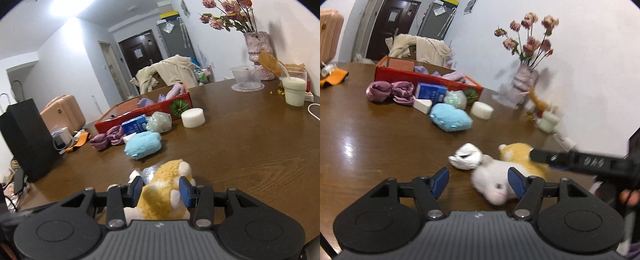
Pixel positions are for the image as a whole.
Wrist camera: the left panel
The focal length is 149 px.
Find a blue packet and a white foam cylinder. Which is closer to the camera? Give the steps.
Blue packet: pixel (134, 125), depth ~ 41.1 cm
White foam cylinder: pixel (193, 117), depth ~ 35.8 cm
Comparison: 35.8 < 41.1
Answer: white foam cylinder
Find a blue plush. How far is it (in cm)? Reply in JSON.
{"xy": [143, 145], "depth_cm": 32.1}
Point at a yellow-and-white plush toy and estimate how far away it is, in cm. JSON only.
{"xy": [162, 194], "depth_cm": 13.6}
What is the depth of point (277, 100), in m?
0.337
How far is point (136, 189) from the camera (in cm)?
10.8
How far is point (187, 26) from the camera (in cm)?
211.4
